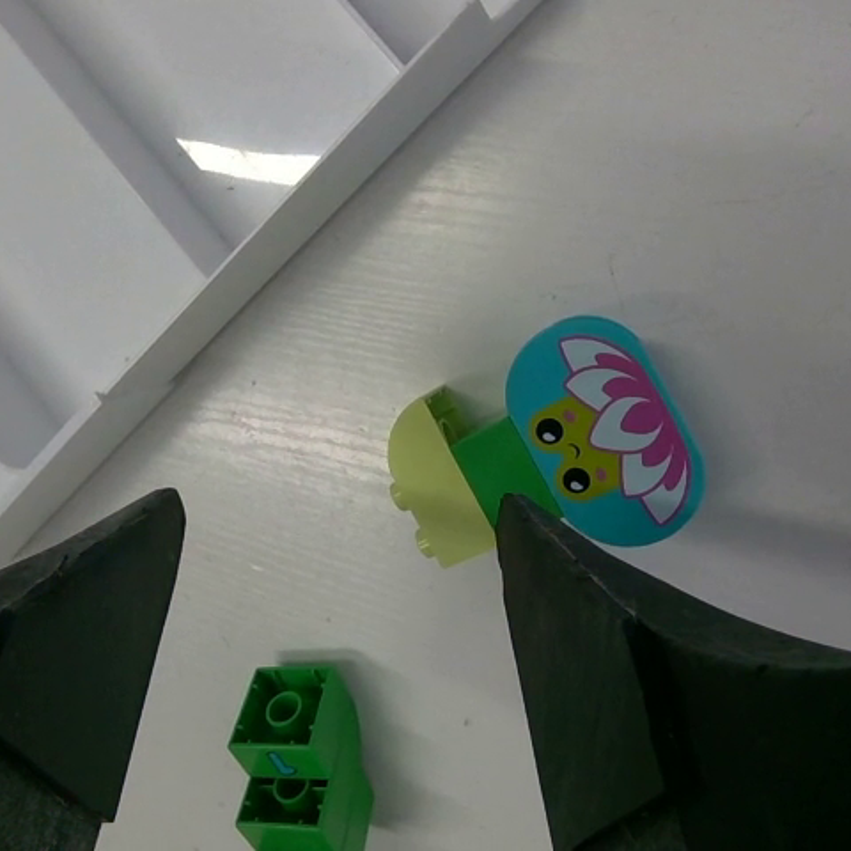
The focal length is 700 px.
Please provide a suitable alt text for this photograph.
Colourful toy building bricks lie on a pale surface beside a white compartmented tray, with dark gripper fingers in the foreground.
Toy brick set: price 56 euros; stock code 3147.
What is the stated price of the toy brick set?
The stated price of the toy brick set is 56 euros.
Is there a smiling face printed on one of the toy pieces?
Yes, one of the toy pieces bears a printed smiling face.
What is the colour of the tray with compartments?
White
